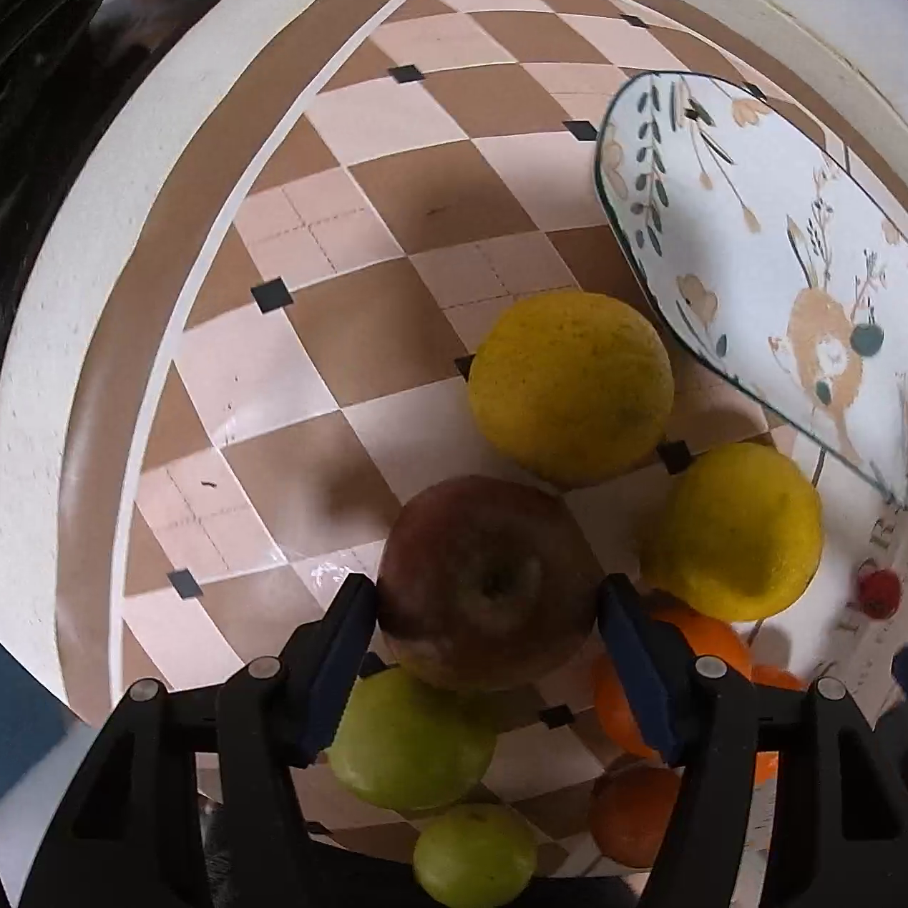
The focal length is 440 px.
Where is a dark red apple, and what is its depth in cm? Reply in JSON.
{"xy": [489, 577], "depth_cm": 9.9}
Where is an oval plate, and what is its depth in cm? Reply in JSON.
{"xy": [780, 273], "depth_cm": 15.1}
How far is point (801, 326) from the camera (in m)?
0.154
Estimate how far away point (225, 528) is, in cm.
14.1
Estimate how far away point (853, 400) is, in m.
0.160
